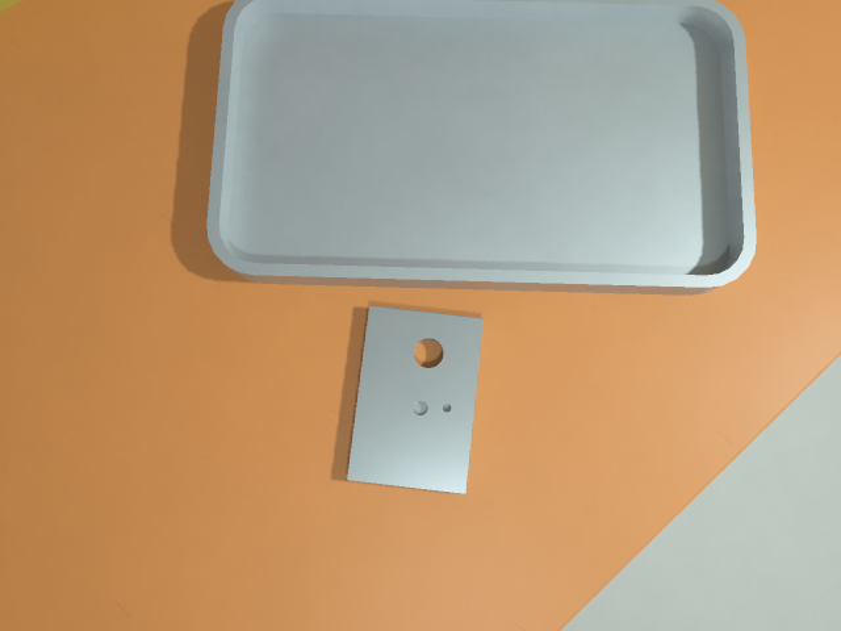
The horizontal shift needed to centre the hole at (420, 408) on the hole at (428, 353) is 3.4 cm.
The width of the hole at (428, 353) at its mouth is 1.9 cm.
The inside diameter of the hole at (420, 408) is 0.9 cm.
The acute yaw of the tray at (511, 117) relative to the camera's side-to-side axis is 2°.
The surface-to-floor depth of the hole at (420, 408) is 0.4 cm.
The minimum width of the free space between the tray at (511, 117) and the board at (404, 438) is 1.4 cm.
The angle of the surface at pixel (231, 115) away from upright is 6°.
